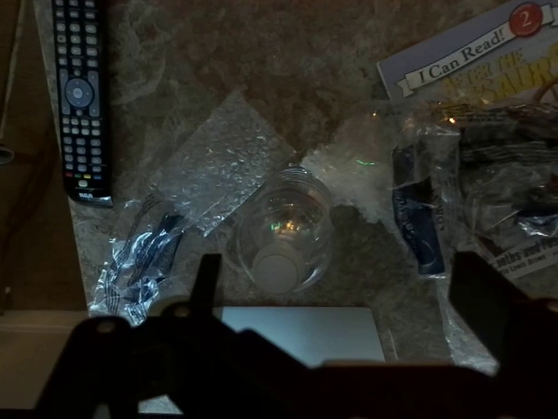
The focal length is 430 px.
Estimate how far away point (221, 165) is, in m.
0.415
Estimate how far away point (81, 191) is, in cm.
42.9
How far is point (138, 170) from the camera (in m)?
0.437
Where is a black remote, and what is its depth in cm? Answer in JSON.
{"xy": [79, 93], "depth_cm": 39.6}
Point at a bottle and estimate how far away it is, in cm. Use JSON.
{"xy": [286, 233], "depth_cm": 26.0}
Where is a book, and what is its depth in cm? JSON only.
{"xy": [489, 59], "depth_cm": 36.1}
